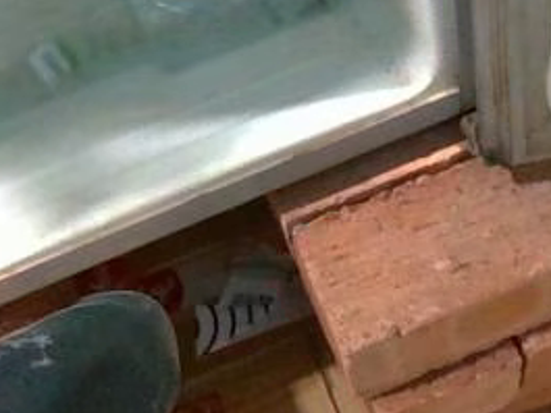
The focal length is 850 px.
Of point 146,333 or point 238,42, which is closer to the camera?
point 146,333

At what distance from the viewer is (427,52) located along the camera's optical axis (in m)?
0.439

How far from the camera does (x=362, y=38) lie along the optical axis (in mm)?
481

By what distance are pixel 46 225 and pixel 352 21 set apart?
0.202 metres

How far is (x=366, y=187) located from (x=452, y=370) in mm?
116

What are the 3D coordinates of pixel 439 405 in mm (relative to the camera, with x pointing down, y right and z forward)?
(119, 98, 487)

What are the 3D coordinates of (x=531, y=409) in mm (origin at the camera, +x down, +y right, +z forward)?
(137, 172, 545)

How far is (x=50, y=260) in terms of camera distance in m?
0.456

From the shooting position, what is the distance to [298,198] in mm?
485

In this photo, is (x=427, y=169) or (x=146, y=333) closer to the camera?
(x=146, y=333)

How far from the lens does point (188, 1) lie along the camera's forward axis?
0.482 meters

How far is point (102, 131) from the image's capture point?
48.3cm

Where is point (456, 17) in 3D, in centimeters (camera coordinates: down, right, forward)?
(-8.9, 8.7, 40.3)

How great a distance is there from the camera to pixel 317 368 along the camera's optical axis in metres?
0.635

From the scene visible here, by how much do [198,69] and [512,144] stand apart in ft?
0.604

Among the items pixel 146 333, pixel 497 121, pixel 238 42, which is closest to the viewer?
pixel 146 333

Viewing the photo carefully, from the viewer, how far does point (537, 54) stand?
375 millimetres

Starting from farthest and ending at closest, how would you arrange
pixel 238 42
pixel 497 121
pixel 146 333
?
pixel 238 42 > pixel 497 121 > pixel 146 333

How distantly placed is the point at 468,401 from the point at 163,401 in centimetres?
42.9

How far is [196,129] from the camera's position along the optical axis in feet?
1.539

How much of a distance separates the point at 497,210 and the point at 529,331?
0.258 ft

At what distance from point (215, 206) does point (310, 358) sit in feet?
0.724
